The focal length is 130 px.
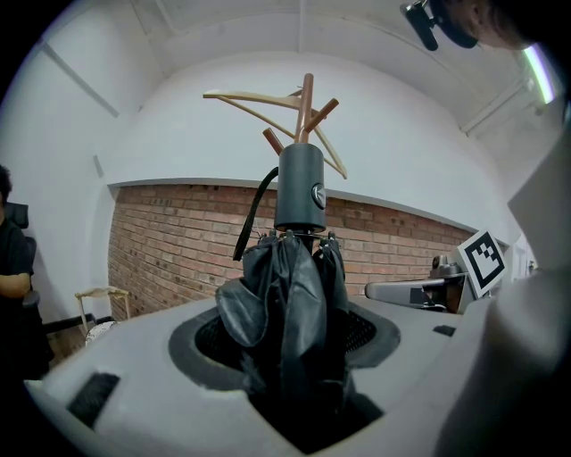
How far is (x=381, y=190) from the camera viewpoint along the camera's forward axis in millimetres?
559

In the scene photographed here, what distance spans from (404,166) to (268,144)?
29.55 inches

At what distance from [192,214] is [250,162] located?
1.543 ft

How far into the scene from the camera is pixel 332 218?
69.5 cm

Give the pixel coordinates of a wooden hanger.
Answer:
(260, 99)

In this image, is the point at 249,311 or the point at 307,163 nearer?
the point at 249,311

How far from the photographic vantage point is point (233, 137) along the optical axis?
605 millimetres

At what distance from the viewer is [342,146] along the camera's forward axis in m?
0.584

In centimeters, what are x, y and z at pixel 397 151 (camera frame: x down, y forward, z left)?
(-43.8, 57.6, -63.0)

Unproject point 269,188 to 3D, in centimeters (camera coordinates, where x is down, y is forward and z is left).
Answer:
(-19.9, 66.2, 8.6)

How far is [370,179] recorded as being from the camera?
564 millimetres

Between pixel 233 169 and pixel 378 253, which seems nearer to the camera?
pixel 233 169

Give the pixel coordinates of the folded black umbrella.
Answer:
(291,289)

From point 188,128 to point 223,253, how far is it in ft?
2.697

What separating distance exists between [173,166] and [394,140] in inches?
51.02

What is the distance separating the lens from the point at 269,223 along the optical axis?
692 millimetres

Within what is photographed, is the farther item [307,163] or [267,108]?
[267,108]

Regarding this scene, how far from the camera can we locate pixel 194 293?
646 millimetres

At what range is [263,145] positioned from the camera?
23.41 inches
